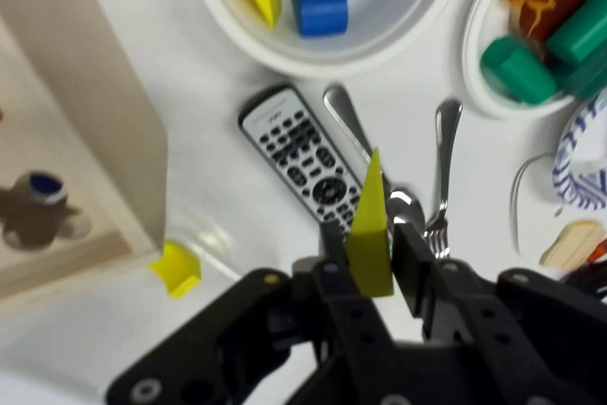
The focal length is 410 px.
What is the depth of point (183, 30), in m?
0.27
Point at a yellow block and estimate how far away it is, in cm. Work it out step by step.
Position in the image: (368, 245)
Endpoints: (352, 225), (386, 222)
Size in pixels = √((386 − 352)² + (225 − 222)²) = 34 px
True size ≈ 1.3 cm
Depth = focal length × true size / size in pixels = 410 × 1.3 / 34 = 15.7 cm
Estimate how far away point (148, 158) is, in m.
0.24
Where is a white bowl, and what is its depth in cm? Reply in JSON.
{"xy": [388, 21], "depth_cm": 25.7}
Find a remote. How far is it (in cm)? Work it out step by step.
Position in the image: (280, 127)
Endpoints: (282, 179), (331, 140)
Size in pixels = √((331 − 282)² + (179 − 140)²) = 63 px
True size ≈ 4.9 cm
Depth = focal length × true size / size in pixels = 410 × 4.9 / 63 = 31.9 cm
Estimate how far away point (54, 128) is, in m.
0.16
